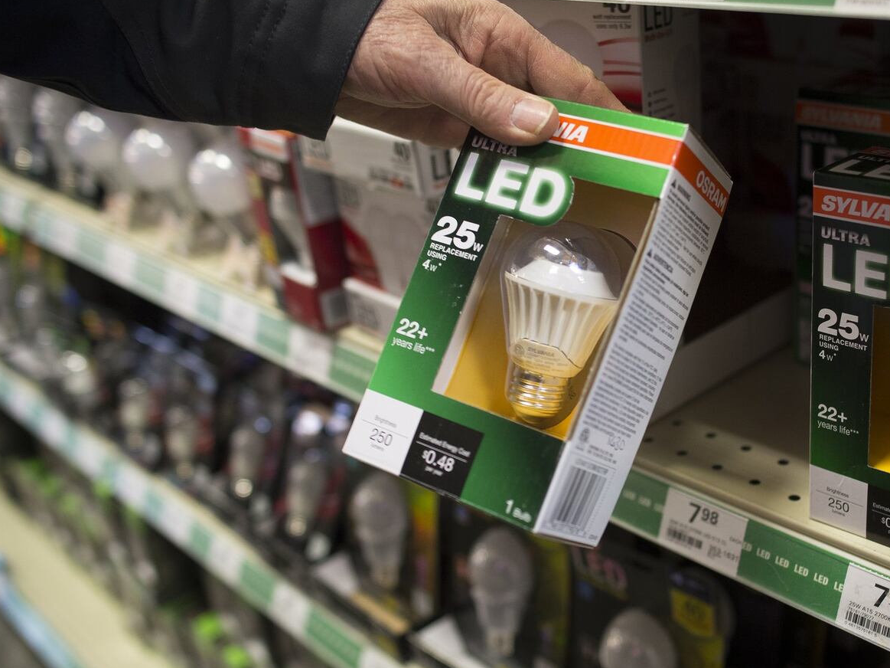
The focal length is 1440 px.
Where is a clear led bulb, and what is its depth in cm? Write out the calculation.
Pixel: (555, 314)
Edges: (531, 424), (575, 223)
Size in pixels = √((575 − 531)² + (424 − 223)²) = 206 px
Physical size ≈ 9.8 cm
Depth = focal length × physical size ÷ size in pixels = 1440 × 9.8 ÷ 206 = 68.5 cm
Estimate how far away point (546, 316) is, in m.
0.682
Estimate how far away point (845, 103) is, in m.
0.762
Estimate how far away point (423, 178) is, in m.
0.871
